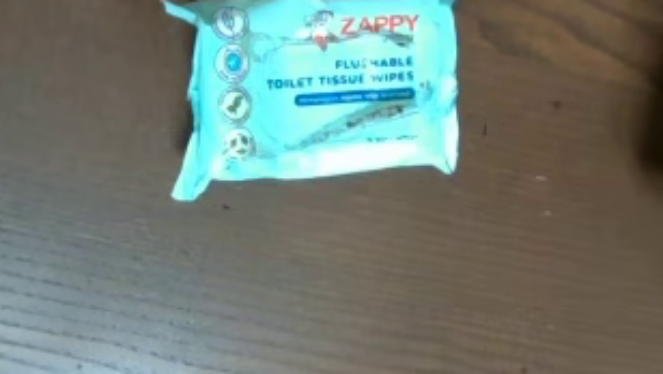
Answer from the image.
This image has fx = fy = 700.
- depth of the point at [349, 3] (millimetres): 276
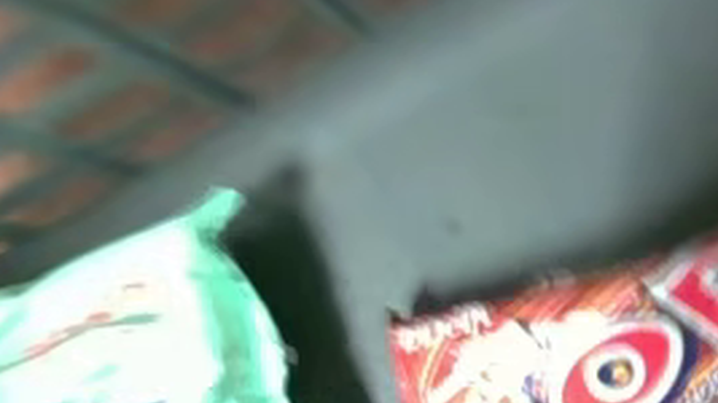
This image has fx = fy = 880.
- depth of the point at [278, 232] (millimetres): 238
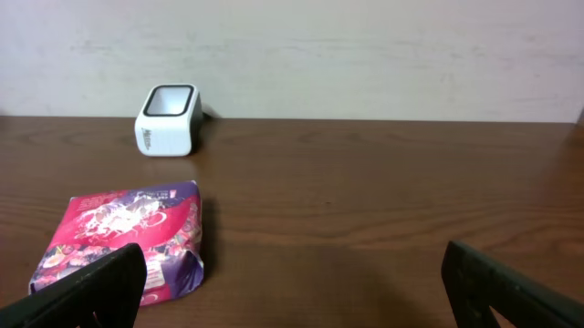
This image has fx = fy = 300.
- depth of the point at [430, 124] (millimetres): 593
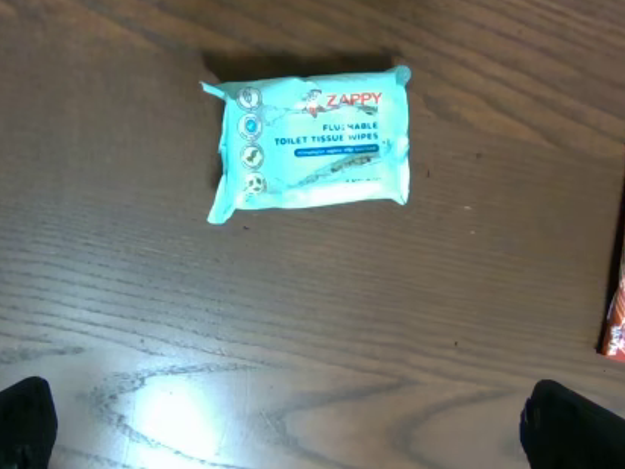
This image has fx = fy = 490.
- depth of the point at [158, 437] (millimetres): 314
